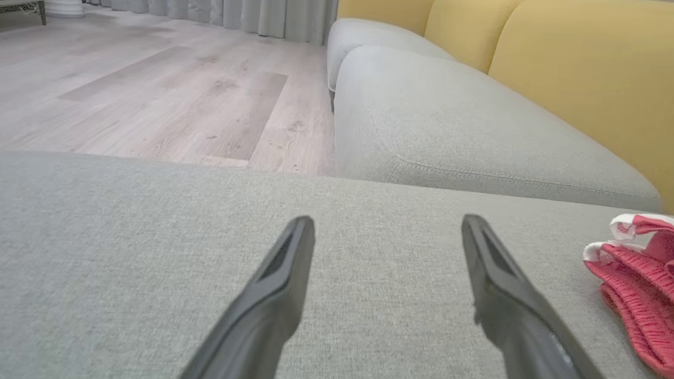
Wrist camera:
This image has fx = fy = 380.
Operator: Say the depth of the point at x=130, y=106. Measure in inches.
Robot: 58.1 inches
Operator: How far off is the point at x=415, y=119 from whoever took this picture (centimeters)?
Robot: 67.4 centimeters
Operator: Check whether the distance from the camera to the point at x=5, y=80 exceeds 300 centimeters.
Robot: no
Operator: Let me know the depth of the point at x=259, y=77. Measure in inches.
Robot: 83.3 inches
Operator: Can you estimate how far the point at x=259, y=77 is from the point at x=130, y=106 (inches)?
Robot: 30.9 inches
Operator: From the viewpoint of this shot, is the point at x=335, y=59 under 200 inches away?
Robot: yes
